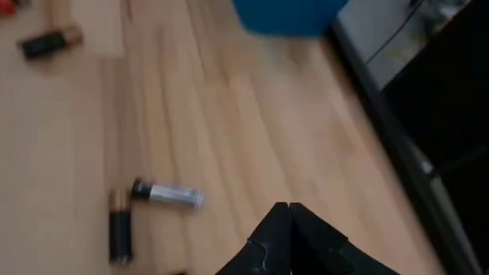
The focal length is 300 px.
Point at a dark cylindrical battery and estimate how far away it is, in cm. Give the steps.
Location: (121, 217)
Opposite edges: (121, 190), (121, 264)
Span in the image = 264 - 190 = 74 px
Real span: about 4.8 cm
Depth = focal length * real span / span in the image = 300 * 4.8 / 74 = 19.5 cm
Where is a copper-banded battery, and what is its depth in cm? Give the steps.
Location: (56, 40)
Opposite edges: (23, 52), (81, 31)
Span in the image = sqrt((81 - 23)^2 + (52 - 31)^2) = 62 px
Real span: about 4.7 cm
Depth = focal length * real span / span in the image = 300 * 4.7 / 62 = 22.7 cm
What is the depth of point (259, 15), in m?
0.32
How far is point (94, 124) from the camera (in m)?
0.23
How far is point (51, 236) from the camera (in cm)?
18.1
